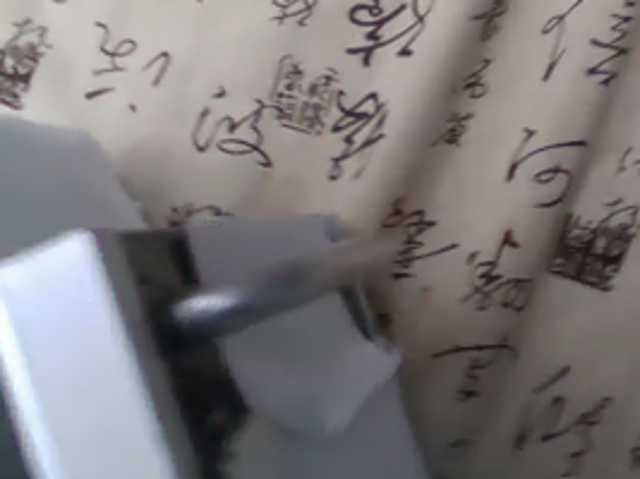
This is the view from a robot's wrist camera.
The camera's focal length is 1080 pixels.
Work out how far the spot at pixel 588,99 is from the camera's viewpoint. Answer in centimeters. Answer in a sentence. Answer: The spot at pixel 588,99 sits about 46.0 cm away.
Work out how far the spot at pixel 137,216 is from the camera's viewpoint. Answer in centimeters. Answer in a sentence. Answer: The spot at pixel 137,216 sits about 48.5 cm away.
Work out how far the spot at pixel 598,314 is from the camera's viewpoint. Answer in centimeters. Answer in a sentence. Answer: The spot at pixel 598,314 sits about 47.2 cm away.
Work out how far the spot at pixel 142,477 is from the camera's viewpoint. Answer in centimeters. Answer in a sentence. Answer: The spot at pixel 142,477 sits about 24.8 cm away.
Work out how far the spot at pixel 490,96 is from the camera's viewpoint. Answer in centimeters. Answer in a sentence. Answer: The spot at pixel 490,96 sits about 47.7 cm away.
